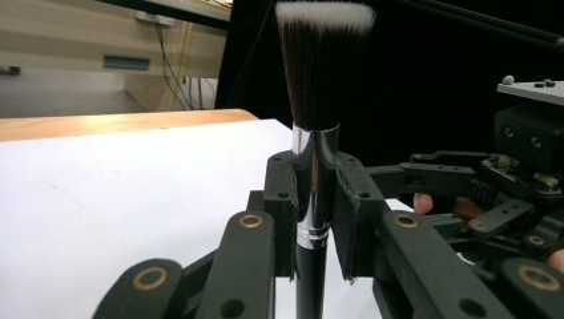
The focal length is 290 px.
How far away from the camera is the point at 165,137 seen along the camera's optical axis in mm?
451

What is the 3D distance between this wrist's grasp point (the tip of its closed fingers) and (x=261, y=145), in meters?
0.43

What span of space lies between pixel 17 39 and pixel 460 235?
150.8cm

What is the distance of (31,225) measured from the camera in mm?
250

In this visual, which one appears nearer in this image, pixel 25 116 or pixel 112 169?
pixel 112 169

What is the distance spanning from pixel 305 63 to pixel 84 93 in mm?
2120

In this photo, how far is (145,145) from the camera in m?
0.41

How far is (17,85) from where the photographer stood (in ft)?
5.18

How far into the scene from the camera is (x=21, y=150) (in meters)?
0.32

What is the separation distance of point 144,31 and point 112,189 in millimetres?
1312

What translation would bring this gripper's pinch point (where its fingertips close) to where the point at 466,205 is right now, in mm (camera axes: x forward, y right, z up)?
(94, 124, -26)

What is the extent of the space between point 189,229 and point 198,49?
1528 mm

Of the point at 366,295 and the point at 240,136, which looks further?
the point at 240,136

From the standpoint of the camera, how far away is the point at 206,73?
174.8 centimetres

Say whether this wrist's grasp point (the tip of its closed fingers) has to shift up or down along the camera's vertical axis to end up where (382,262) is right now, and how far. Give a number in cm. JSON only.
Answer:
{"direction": "down", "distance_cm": 1.8}

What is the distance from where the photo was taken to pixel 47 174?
306 mm

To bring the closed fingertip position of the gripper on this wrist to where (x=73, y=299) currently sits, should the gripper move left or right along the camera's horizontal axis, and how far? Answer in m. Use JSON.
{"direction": "left", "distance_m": 0.164}

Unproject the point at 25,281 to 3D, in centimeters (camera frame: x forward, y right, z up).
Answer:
(21.2, -18.9, -9.0)

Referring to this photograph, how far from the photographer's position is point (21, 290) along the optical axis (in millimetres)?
206

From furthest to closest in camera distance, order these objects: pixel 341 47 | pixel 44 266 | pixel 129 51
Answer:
pixel 129 51
pixel 44 266
pixel 341 47

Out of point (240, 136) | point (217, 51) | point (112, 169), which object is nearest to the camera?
point (112, 169)

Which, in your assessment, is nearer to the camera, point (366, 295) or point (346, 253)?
point (346, 253)

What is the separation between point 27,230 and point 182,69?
60.13 inches

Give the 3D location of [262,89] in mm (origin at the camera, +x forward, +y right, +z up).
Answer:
(1539, -105, 374)

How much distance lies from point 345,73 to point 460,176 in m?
0.17

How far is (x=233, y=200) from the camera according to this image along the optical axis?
37.3cm

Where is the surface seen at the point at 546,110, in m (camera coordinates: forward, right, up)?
(0.183, 0.169, 0.031)
